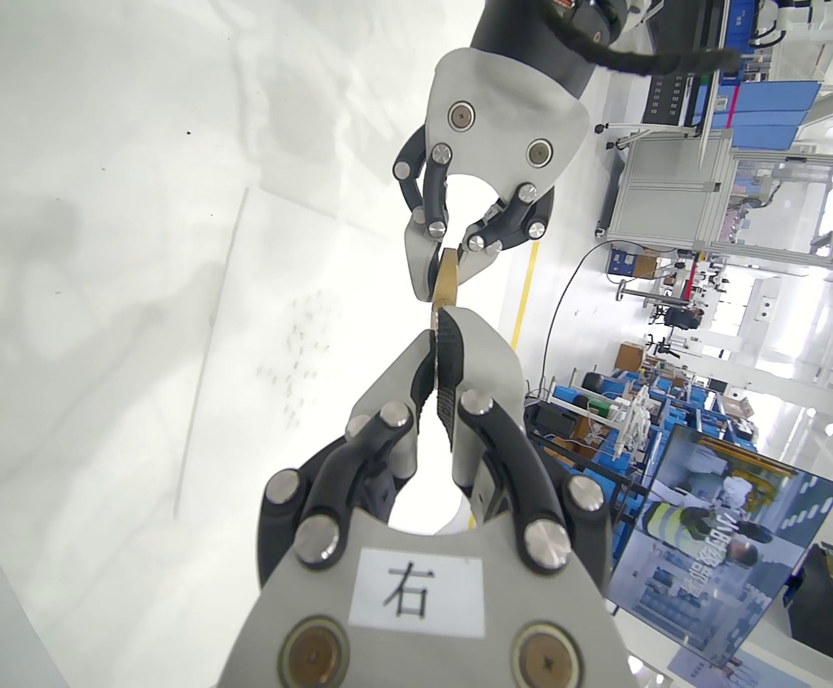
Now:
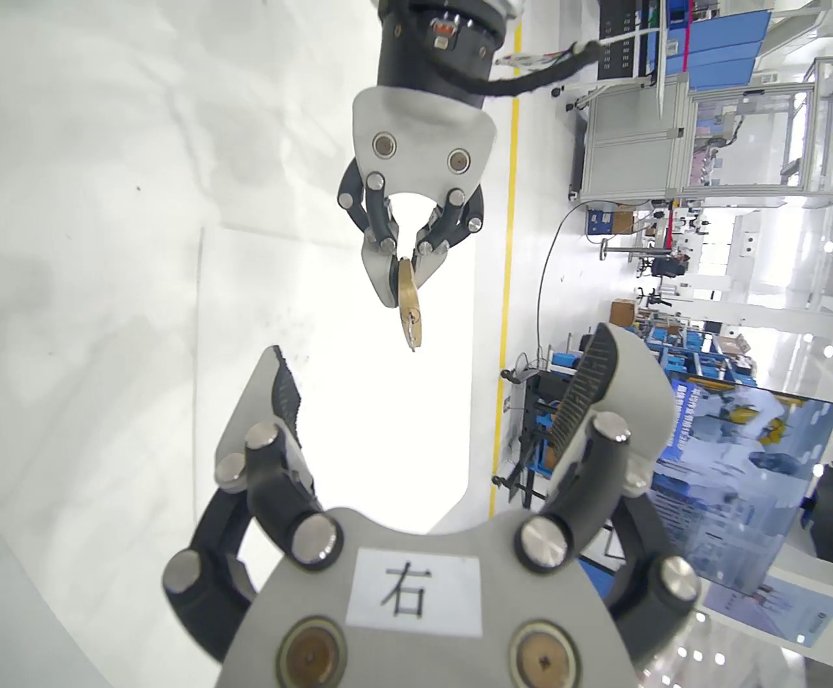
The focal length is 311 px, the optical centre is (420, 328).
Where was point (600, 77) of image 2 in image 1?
[644, 120]
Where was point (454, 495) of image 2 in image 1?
[443, 516]
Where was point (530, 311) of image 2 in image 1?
[540, 340]
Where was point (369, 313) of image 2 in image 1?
[393, 311]
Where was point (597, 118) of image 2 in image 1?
[635, 161]
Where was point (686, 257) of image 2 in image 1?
[700, 311]
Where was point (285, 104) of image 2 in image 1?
[352, 76]
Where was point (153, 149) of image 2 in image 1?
[208, 93]
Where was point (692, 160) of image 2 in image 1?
[725, 216]
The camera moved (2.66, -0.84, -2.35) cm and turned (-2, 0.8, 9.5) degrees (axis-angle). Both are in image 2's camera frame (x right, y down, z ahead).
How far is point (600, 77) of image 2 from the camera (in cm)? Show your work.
In image 1: (644, 120)
Lens distortion: too large to triangulate
Depth ~ 229.5 cm
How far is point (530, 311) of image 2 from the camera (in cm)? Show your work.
In image 1: (540, 340)
Lens distortion: small
Without the rotation = (540, 340) rotated by (2, -0.8, -9.5) degrees = (535, 310)
Parallax in x = 535 - 530 = 5 px, too small to triangulate
Depth ~ 277.4 cm
